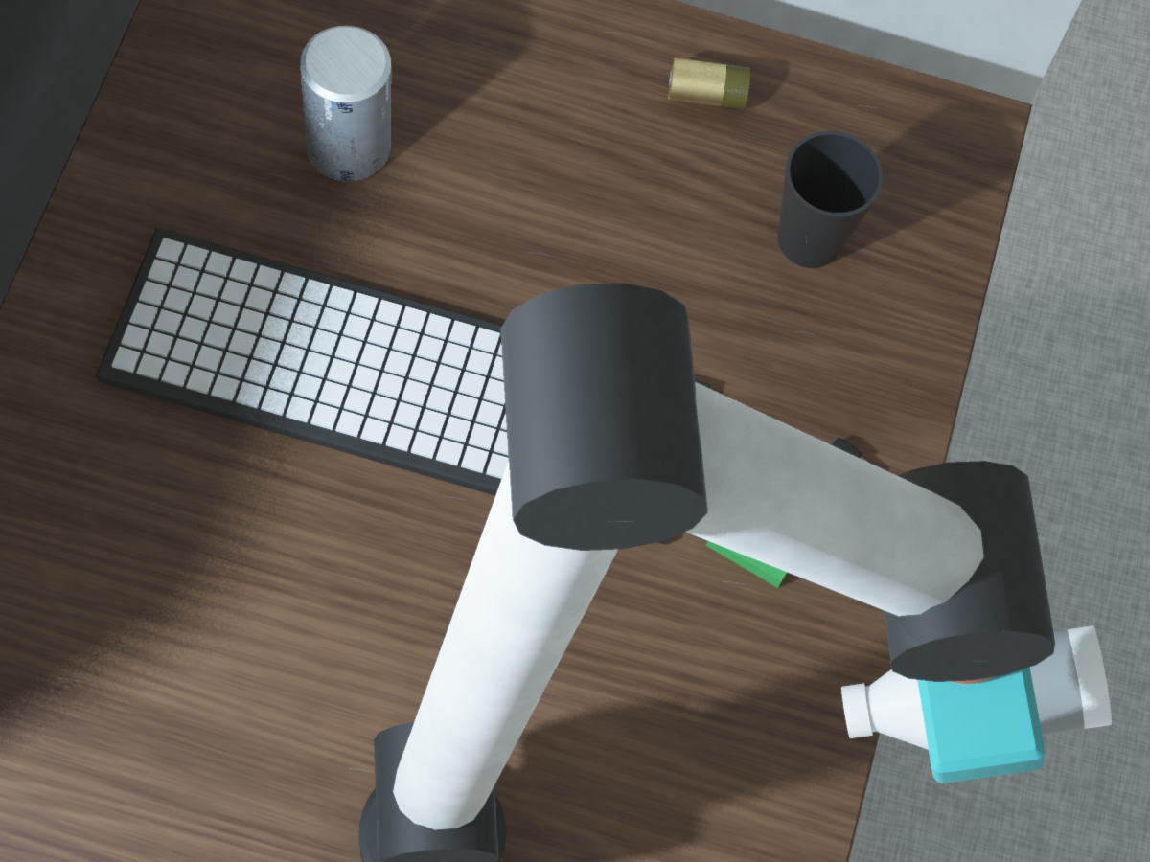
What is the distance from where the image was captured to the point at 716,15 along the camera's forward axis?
1.79m

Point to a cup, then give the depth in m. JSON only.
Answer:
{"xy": [827, 186], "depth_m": 1.692}

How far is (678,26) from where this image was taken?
5.864 ft

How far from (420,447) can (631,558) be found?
0.17 meters

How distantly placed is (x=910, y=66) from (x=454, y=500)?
59.9cm

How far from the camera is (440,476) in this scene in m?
1.60

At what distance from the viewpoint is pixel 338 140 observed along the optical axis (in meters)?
1.65

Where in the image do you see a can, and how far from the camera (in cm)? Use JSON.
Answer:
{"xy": [346, 102], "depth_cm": 159.8}

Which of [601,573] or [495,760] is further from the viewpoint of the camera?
[495,760]

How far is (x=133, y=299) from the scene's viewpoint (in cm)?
163.6

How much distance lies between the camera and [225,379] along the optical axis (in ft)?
5.29

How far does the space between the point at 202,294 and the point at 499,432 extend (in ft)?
0.81

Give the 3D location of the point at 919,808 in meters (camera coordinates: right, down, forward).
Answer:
(0.385, 0.423, 2.466)

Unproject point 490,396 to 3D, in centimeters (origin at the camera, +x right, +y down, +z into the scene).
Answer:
(-6.2, -2.5, 162.4)

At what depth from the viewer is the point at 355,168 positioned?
168.4 centimetres

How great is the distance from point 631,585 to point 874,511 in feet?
2.20

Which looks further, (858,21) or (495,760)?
(858,21)

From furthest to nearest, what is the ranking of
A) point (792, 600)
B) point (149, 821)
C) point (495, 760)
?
point (792, 600)
point (149, 821)
point (495, 760)

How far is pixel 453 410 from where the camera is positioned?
5.306ft
